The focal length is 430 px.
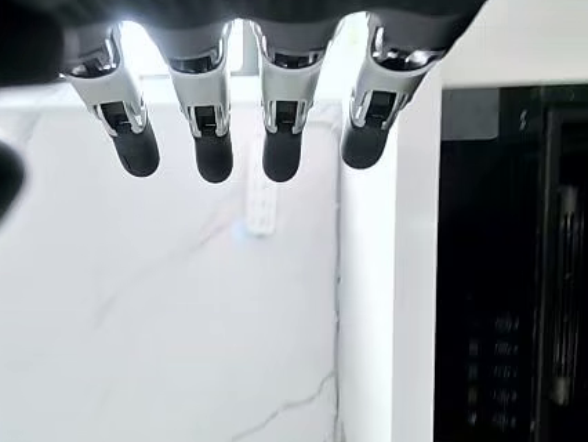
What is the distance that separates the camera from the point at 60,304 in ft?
2.115

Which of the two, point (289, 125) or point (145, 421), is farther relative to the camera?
point (145, 421)

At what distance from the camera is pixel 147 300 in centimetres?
67.7

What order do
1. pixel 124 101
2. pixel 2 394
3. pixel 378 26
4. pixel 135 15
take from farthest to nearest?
pixel 2 394, pixel 124 101, pixel 378 26, pixel 135 15

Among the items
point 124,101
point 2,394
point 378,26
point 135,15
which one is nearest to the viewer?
point 135,15

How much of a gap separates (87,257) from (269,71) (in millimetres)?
624

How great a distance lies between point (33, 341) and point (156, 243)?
0.238m

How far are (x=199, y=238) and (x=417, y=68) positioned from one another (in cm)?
62.3

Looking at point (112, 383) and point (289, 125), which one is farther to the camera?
point (112, 383)

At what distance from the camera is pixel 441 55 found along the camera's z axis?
110 mm

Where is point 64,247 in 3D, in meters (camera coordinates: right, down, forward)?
(-0.360, 0.043, 0.647)

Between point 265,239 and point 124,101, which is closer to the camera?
point 124,101

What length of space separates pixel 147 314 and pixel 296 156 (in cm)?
57.5

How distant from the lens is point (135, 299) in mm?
672

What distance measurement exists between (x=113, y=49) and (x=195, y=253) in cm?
61.4

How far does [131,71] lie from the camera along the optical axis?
12.4cm

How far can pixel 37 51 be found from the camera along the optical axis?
0.055 metres

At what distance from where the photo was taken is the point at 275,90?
0.138 metres

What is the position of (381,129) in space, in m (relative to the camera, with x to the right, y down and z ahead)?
(0.029, -0.031, 0.150)

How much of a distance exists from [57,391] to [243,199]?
1.379 feet

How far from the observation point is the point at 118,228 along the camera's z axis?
66.5 cm

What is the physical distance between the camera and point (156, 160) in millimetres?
167

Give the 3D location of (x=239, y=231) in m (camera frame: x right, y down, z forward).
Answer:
(-0.094, 0.018, 0.745)
